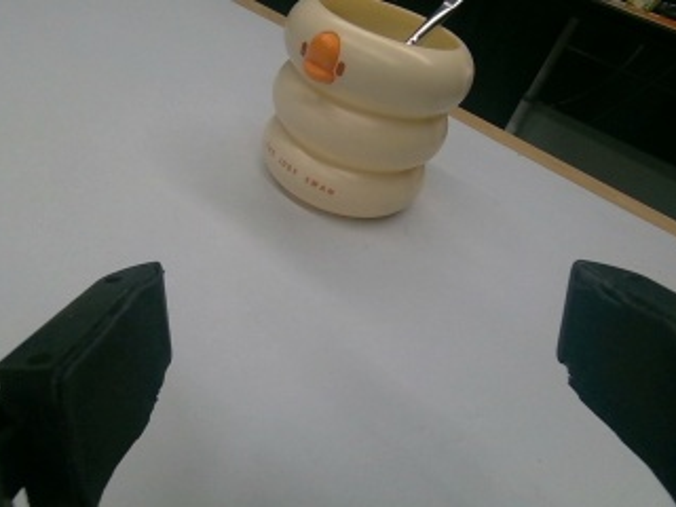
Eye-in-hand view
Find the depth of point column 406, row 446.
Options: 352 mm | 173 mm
173 mm
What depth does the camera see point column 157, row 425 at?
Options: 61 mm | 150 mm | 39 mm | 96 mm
150 mm
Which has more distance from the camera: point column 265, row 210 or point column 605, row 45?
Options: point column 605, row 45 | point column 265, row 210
point column 605, row 45
